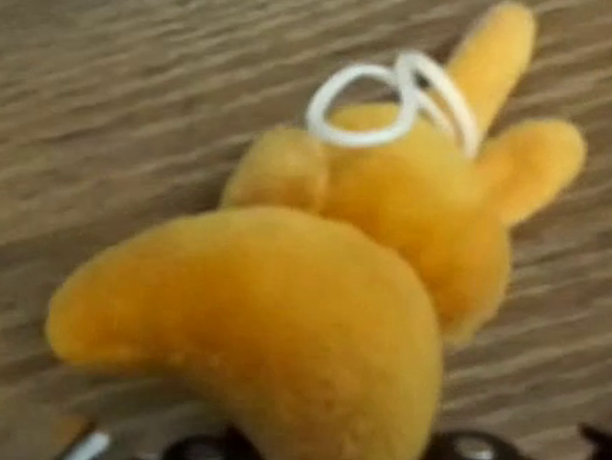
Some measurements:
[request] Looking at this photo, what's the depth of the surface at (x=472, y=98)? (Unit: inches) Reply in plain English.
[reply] The distance from the camera to the surface at (x=472, y=98) is 6.7 inches.
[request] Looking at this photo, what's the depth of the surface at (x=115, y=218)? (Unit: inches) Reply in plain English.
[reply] The distance from the camera to the surface at (x=115, y=218) is 6.8 inches.
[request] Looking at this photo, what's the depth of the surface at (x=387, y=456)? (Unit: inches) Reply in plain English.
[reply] The distance from the camera to the surface at (x=387, y=456) is 5.2 inches.
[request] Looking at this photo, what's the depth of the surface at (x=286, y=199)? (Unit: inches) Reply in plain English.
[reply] The distance from the camera to the surface at (x=286, y=199) is 6.0 inches.
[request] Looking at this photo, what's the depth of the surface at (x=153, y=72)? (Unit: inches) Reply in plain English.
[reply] The distance from the camera to the surface at (x=153, y=72) is 6.8 inches.
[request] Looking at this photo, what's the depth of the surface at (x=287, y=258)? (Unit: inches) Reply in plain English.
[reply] The distance from the camera to the surface at (x=287, y=258) is 5.3 inches.
